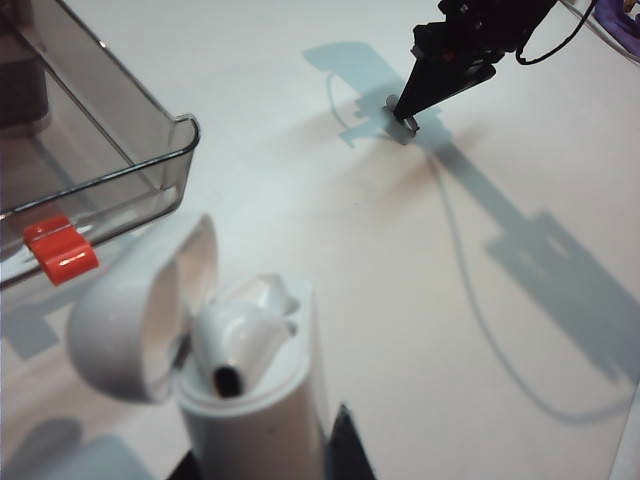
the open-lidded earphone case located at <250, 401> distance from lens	0.062 metres.
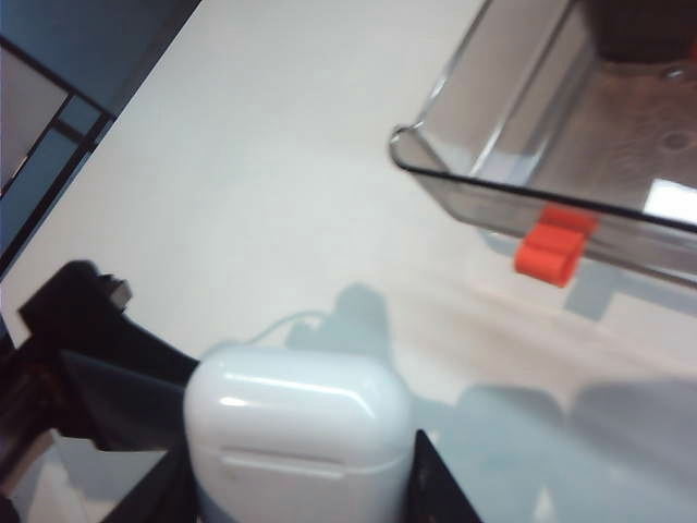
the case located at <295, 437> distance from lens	0.082 metres.
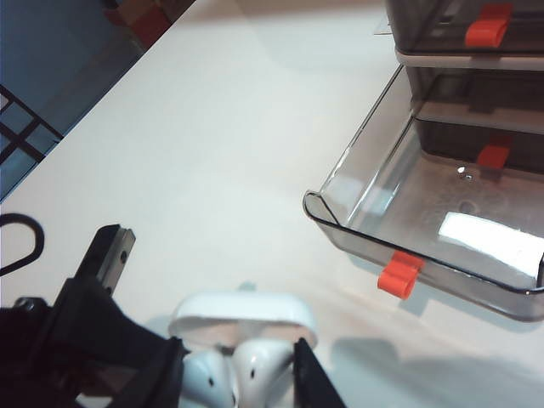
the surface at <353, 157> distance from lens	0.247 metres.
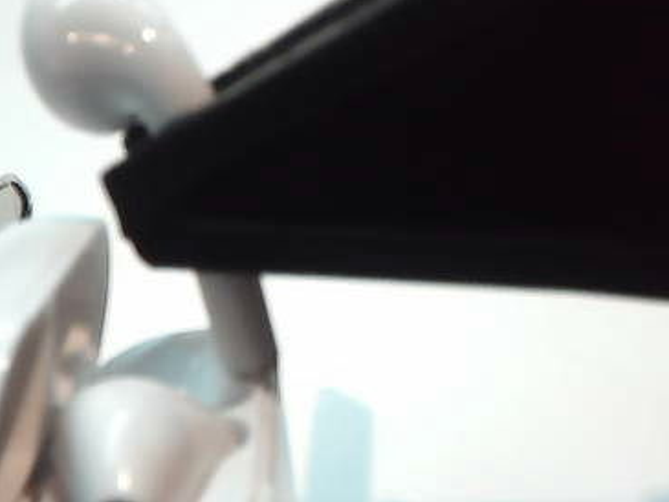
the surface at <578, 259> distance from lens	0.065 metres.
